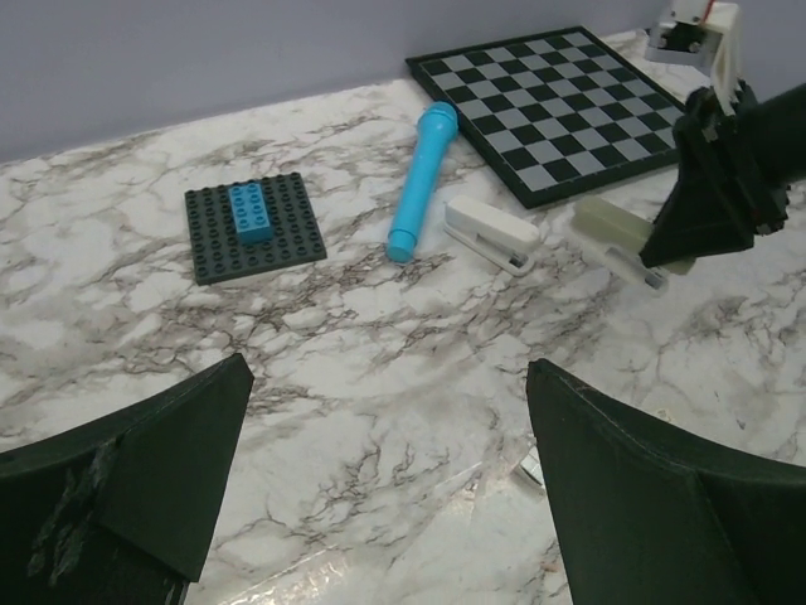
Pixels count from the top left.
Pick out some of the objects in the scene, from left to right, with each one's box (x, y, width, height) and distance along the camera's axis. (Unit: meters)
blue toy brick: [228, 183, 45, 63]; 0.489 m
blue toy microphone: [387, 102, 71, 161]; 0.577 m
black and white chessboard: [407, 28, 277, 180]; 0.640 m
small white object: [445, 195, 95, 81]; 0.479 m
white stapler: [568, 197, 126, 98]; 0.420 m

